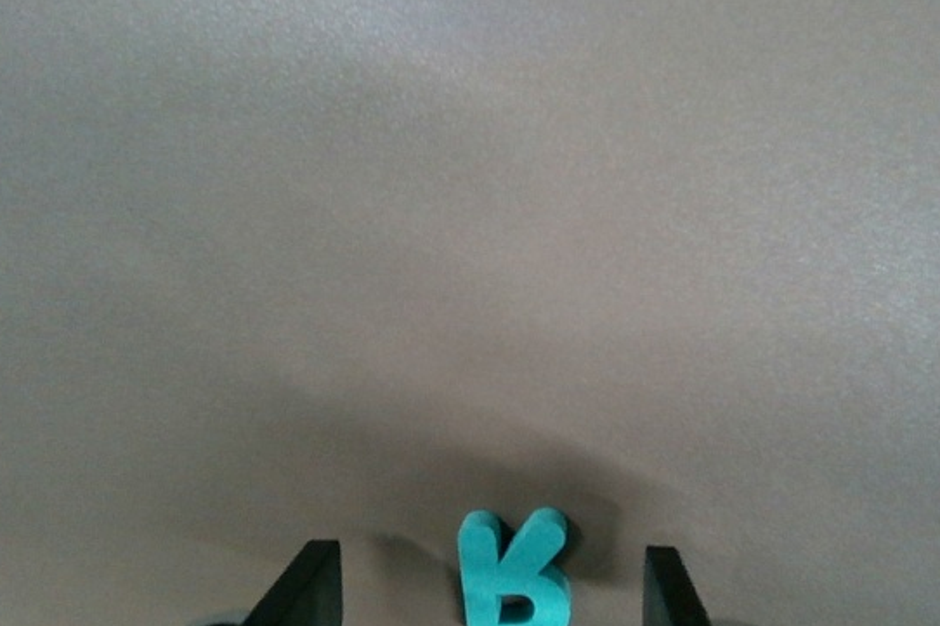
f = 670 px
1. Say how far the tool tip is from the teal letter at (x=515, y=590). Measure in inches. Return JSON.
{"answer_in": 0.5}
